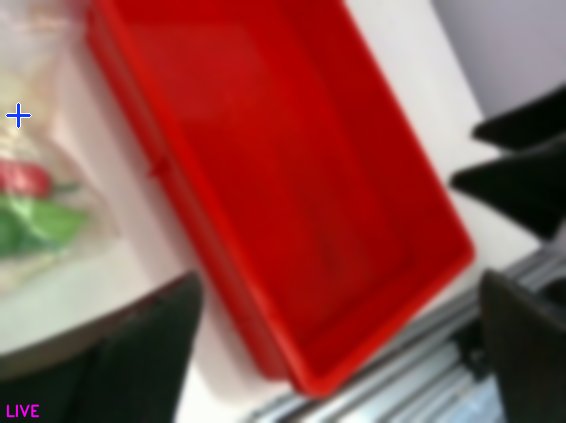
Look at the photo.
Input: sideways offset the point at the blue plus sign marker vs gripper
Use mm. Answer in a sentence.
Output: Measured left/right from the fingertips, the point at the blue plus sign marker sits 241mm to the left.
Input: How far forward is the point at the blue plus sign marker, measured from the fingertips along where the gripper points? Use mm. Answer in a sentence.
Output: Along where the gripper points, the separation between its tips and the point at the blue plus sign marker is 199mm.
